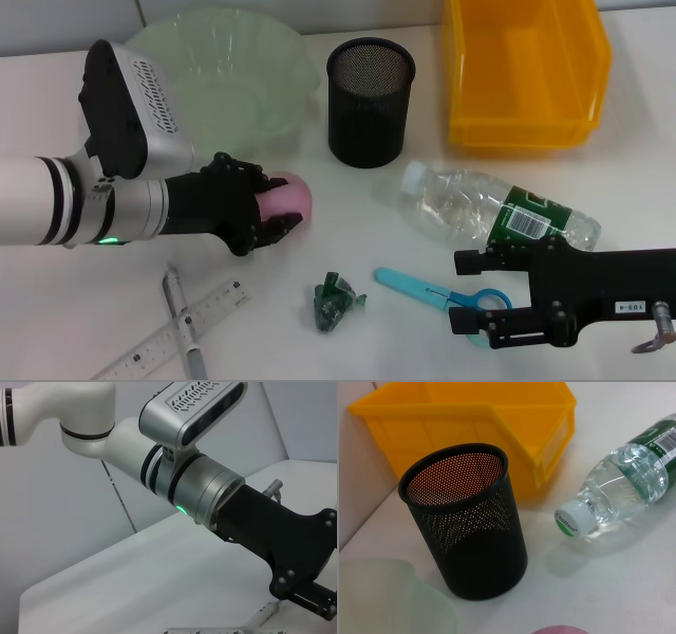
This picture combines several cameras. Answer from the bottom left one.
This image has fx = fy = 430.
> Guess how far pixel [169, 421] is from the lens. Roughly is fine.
roughly 12 in
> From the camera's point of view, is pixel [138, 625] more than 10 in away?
yep
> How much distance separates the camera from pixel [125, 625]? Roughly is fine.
roughly 21 in
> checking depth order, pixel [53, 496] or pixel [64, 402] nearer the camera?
pixel [64, 402]
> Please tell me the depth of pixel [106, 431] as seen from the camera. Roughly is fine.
roughly 16 in
